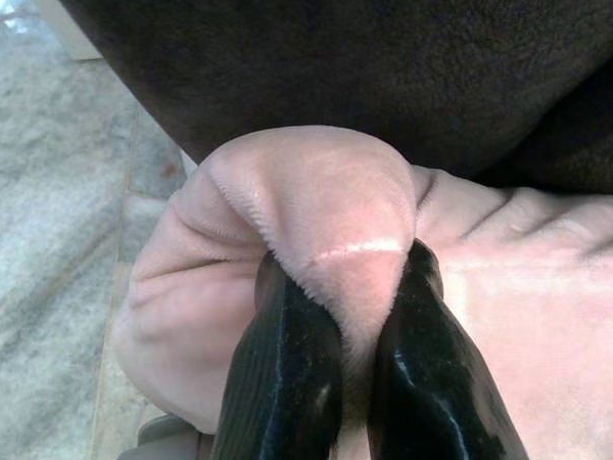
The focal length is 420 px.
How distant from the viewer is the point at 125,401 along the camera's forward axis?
418 millimetres

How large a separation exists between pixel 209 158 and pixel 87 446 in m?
0.42

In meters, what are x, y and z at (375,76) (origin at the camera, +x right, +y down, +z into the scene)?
(0.026, -0.059, 0.156)

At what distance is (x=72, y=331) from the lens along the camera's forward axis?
433mm

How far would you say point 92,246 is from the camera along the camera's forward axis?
458mm

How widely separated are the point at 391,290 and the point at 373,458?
1.10 inches

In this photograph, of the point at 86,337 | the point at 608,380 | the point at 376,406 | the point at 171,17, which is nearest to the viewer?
the point at 376,406

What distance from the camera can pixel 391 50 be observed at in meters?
0.15

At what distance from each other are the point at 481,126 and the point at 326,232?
0.14m

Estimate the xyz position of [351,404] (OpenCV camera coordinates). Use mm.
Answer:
(7, 27, 65)

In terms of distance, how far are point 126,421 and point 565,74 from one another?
1.485 feet

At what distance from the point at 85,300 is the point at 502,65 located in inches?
17.51

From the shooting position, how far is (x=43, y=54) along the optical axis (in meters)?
0.51

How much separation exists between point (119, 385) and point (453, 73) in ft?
1.39

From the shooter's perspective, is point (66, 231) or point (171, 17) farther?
point (66, 231)

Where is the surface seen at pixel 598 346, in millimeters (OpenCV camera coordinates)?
(78, 31, 109)

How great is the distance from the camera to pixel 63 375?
42.1cm

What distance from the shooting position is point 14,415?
1.339 ft

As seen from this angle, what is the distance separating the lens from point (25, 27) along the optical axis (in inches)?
20.38

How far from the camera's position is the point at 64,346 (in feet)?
1.41

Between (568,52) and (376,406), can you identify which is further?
(568,52)

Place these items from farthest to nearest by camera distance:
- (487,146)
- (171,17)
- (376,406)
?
1. (487,146)
2. (171,17)
3. (376,406)
